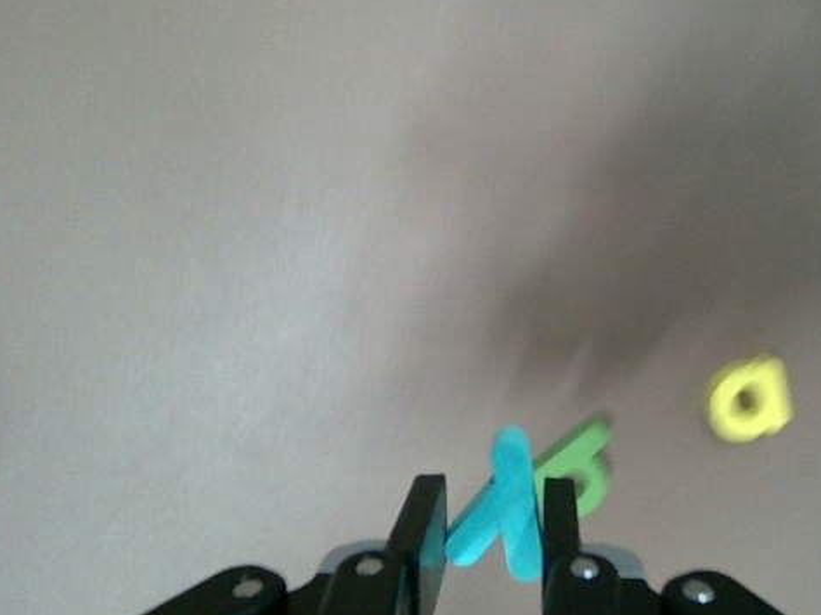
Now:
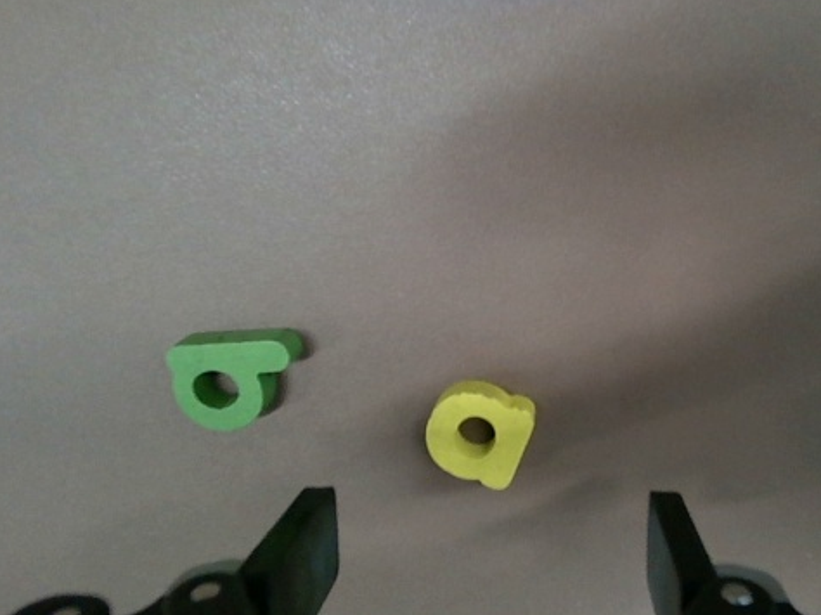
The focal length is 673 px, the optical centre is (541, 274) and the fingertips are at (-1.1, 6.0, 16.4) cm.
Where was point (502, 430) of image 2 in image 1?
[762, 385]
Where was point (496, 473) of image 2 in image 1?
[774, 417]
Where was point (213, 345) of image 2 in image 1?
[556, 456]
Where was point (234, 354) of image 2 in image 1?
[570, 454]
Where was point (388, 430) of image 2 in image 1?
[689, 440]
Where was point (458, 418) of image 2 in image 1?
[728, 400]
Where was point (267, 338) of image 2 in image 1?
[583, 430]
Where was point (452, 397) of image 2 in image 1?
[717, 388]
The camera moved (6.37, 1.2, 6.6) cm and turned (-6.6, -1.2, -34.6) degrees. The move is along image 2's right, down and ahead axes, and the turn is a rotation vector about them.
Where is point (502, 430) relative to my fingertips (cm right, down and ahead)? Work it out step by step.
In image 1: (762, 385)
Lens distortion: small
Corrected for the turn = (762, 385) rotated by (6.6, 1.2, 34.6) degrees = (693, 419)
Shift in x = 693 - 502 = 191 px
Pixels from centre = 693 - 541 = 152 px
Depth = (focal length * move right - pixels from centre * move ahead) / shift = (673 * 6.37 - 152 * 6.6) / 191 = (4287.01 - 1003.2) / 191 = 3283.81 / 191 = 17.2 cm
Right of the camera = (x - centre x) * depth / focal length = (502 - 541) * 17.2 / 673 = -1.0 cm
Down from the camera = (y - centre y) * depth / focal length = (430 - 274) * 17.2 / 673 = 4.0 cm
From the fingertips = (right, down, depth) - fingertips = (-1.0, 4.0, 17.2) - (-1.1, 6.0, 16.4) = (0.1, -2.0, 0.8) cm
Between the fingers? no
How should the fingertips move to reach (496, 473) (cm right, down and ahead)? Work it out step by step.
In image 1: (774, 417)
Lens distortion: small
Corrected for the turn = (774, 417) rotated by (6.6, 1.2, 34.6) degrees = (685, 451)
Shift in x = 685 - 496 = 189 px
Pixels from centre = 685 - 541 = 144 px
Depth = (focal length * move right - pixels from centre * move ahead) / shift = (673 * 6.37 - 144 * 6.6) / 189 = (4287.01 - 950.4) / 189 = 3336.61 / 189 = 17.7 cm
Right of the camera = (x - centre x) * depth / focal length = (496 - 541) * 17.7 / 673 = -1.2 cm
Down from the camera = (y - centre y) * depth / focal length = (473 - 274) * 17.7 / 673 = 5.2 cm
From the fingertips = (right, down, depth) - fingertips = (-1.2, 5.2, 17.7) - (-1.1, 6.0, 16.4) = (-0.1, -0.8, 1.3) cm
Between the fingers? maybe
